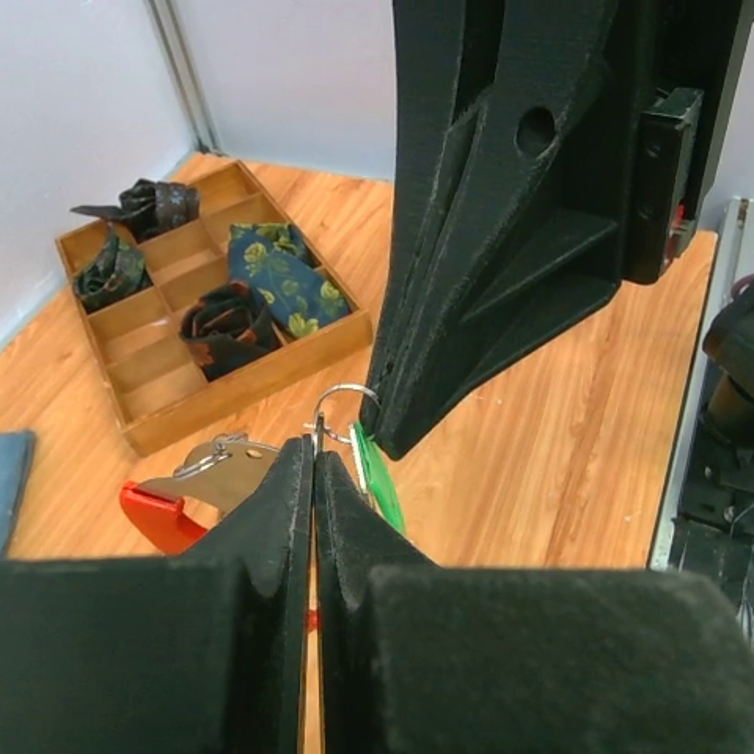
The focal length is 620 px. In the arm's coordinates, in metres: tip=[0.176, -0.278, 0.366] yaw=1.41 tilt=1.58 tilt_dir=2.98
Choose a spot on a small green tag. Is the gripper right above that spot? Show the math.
Small green tag: pixel (366, 448)
Spot straight below the gripper: (411, 744)
Offset right in the image ≈ 0.012 m, after correcting for the viewing angle (in raw pixels, the point is left of the landing spot)
Offset up in the image ≈ 0.008 m
Image right, in the arm's axes = (cos(yaw), sin(yaw)) = (cos(1.41), sin(1.41)) = (0.160, 0.987)
Image up, in the arm's axes = (-sin(yaw), cos(yaw)) = (-0.987, 0.160)
Move = offset right * image right + offset up * image up = 0.012 * (0.160, 0.987) + 0.008 * (-0.987, 0.160) = (-0.006, 0.013) m
Target = tip + move = (0.176, -0.278) + (-0.006, 0.013) = (0.170, -0.265) m
Length of the move = sqrt((-0.006)^2 + 0.013^2) = 0.014 m
Lined up (within 0.02 m)? 0.014 < 0.02, so yes
